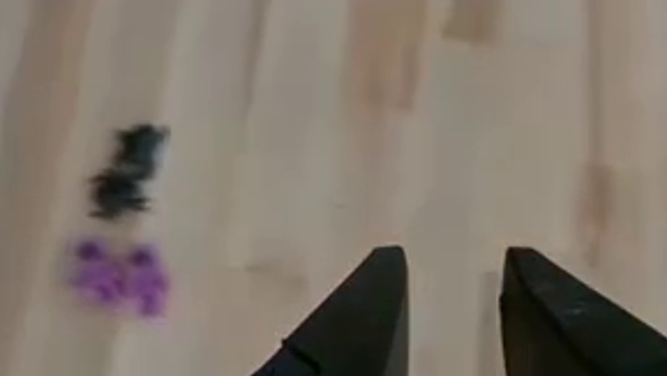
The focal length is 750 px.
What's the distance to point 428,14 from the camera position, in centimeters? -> 41.8
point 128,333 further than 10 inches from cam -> yep
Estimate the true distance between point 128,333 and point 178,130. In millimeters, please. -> 105
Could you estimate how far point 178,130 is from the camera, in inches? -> 15.7
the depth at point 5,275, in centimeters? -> 37.9
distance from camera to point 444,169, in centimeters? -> 39.7
